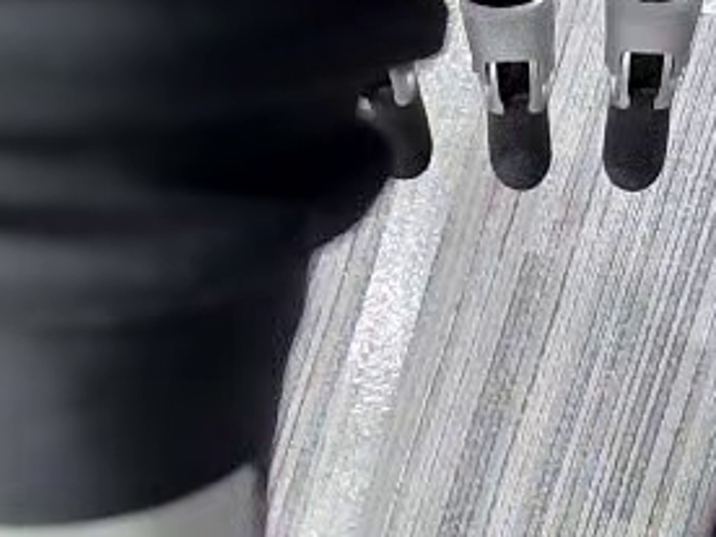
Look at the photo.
Q1. The spot at (291, 393) to the spot at (110, 514), how far, in cm? No need to be exact. Say it as you would aloud.
A1. sixty-nine centimetres

Q2. the camera and the spot at (572, 201) less than 30 centimetres apart? (Y/N)
A2. N

Q3. Would you say the spot at (693, 258) or the spot at (291, 393) is farther from the camera?
A3. the spot at (291, 393)

Q4. In this picture, how far from the camera is the spot at (704, 229), in cm? No need to be exact. Say it as you would aloud.
A4. fifty-nine centimetres

Q5. closer to camera: the spot at (592, 444) or the spot at (110, 514)?
A5. the spot at (110, 514)

Q6. what is distance between the spot at (530, 201) and the spot at (693, 258)
Report lengths in cm. No need to be exact. Say it as you would aloud.
A6. fifteen centimetres

Q7. Estimate how far the spot at (572, 201) lies from the spot at (704, 229) in the physical scene. Report lengths in cm. No need to be exact. Say it as you would aloud.
A7. eleven centimetres

